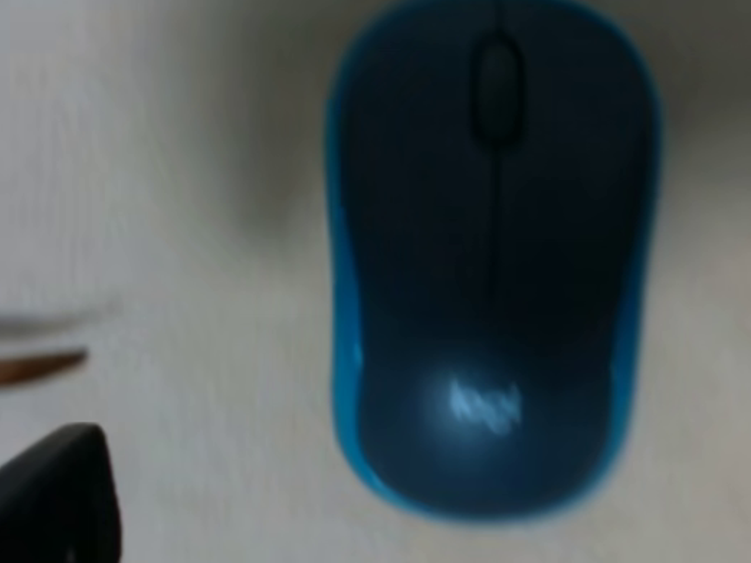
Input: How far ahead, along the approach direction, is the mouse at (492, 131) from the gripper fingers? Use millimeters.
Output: 27 mm
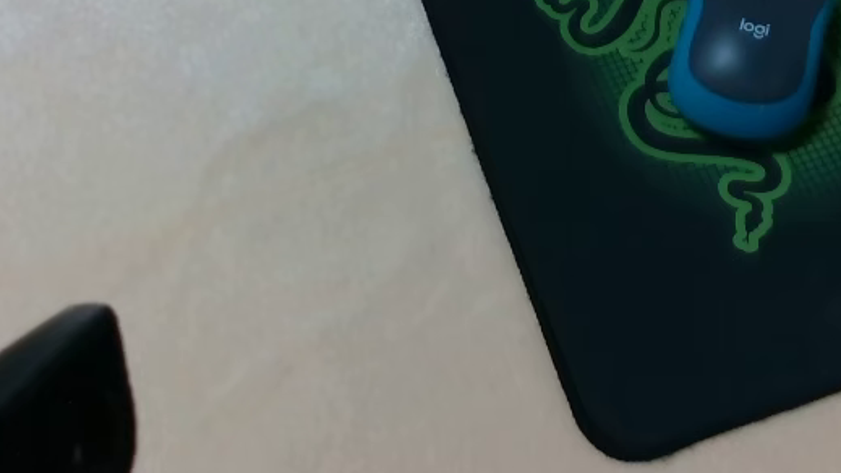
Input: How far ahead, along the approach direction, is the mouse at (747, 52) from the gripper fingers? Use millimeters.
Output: 245 mm
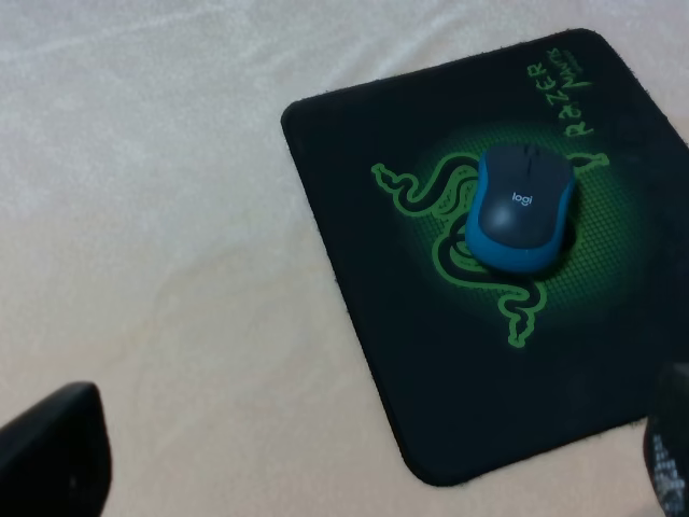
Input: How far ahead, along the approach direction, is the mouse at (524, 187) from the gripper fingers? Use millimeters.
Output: 259 mm
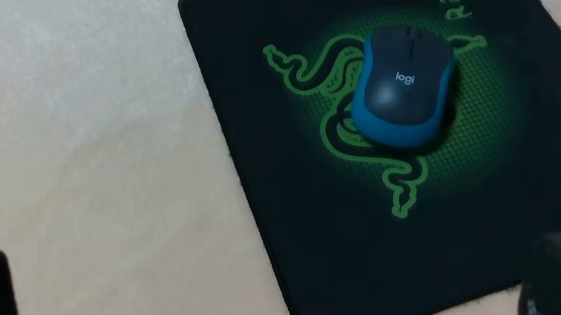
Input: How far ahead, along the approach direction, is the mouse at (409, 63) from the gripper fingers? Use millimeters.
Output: 262 mm
